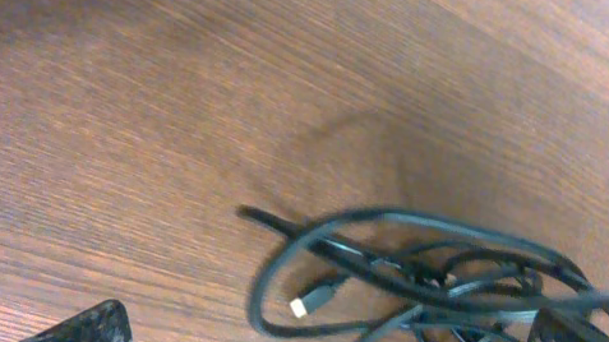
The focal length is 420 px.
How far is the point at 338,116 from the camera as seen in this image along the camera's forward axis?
274mm

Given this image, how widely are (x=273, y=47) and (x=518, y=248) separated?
0.732 ft

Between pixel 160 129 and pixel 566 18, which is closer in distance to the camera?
pixel 160 129

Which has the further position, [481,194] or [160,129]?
[481,194]

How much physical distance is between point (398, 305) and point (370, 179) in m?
0.084

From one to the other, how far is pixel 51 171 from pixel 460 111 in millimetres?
261

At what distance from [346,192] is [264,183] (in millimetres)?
53

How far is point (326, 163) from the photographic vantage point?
26.6cm

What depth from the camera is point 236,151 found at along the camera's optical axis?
25.4cm

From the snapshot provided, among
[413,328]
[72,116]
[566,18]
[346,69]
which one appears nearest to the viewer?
[72,116]

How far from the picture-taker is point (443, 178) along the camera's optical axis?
11.23 inches

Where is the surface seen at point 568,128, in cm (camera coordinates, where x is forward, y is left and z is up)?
(32.1, -21.6, 3.5)

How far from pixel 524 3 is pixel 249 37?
0.231 m

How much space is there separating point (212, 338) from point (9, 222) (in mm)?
120

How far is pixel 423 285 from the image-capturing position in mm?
266

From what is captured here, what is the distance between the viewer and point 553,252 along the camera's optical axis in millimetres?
291

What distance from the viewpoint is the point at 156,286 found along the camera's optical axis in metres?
0.231

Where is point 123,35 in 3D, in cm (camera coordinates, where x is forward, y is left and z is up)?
(25.0, 10.4, 7.9)

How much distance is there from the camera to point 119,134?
24.0 cm

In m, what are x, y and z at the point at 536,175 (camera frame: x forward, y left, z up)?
(0.305, -0.179, -0.003)

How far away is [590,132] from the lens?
32.6 centimetres

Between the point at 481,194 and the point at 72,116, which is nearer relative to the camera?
the point at 72,116

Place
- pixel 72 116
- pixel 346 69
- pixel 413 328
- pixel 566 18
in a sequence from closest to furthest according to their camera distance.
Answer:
pixel 72 116
pixel 413 328
pixel 346 69
pixel 566 18
